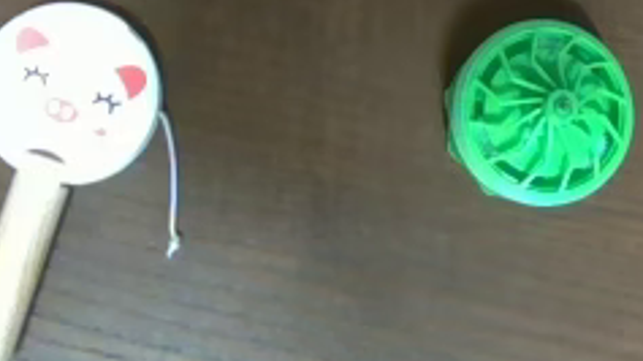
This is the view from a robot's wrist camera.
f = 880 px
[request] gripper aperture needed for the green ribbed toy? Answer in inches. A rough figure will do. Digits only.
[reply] 2
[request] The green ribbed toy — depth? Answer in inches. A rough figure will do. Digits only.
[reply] 9
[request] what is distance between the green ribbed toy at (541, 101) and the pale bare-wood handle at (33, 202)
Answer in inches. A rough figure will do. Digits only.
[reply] 6
